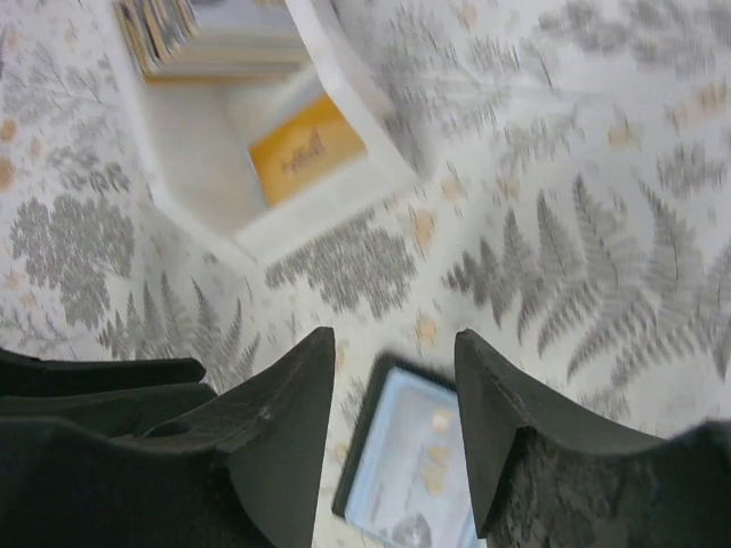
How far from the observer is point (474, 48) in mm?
268

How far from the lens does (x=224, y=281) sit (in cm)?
34.1

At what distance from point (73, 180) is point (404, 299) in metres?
0.305

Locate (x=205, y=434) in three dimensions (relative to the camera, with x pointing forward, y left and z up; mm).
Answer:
(71, 23, -23)

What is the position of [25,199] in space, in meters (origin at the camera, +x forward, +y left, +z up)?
(0.443, 0.293, 0.065)

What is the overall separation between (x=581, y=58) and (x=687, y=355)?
6.06 inches

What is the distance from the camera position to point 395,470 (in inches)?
10.66

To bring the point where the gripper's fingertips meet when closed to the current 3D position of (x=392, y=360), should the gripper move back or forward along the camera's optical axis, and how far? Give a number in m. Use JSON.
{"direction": "forward", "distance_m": 0.135}

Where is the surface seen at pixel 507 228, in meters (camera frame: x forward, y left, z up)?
(0.257, -0.075, 0.024)

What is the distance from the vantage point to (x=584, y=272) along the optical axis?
23.9 cm

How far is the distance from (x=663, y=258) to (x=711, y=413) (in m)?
0.074

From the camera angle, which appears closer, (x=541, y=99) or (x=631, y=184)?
(x=631, y=184)

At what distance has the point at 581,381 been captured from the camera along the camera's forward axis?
23.8cm

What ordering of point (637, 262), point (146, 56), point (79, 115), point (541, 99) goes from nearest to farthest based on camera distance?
point (637, 262) → point (541, 99) → point (146, 56) → point (79, 115)

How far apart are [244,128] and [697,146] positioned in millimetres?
264

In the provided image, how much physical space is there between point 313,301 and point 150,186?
0.365 ft

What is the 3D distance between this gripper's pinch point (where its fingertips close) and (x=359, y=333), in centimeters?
14.7

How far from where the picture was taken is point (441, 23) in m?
0.277

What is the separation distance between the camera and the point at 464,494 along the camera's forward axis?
0.253 meters

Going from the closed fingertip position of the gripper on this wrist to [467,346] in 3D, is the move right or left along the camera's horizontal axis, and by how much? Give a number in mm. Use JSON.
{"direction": "right", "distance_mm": 18}

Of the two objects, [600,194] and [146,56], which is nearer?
[600,194]

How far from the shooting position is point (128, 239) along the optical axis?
1.260 ft

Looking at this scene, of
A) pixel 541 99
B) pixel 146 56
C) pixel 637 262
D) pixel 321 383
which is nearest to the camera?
pixel 321 383

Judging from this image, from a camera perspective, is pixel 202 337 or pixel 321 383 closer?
pixel 321 383

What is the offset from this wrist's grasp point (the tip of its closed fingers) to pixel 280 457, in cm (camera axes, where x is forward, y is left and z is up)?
(-6.6, 2.3, -1.1)

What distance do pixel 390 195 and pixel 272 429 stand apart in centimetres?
22.2

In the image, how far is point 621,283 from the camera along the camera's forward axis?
231 mm
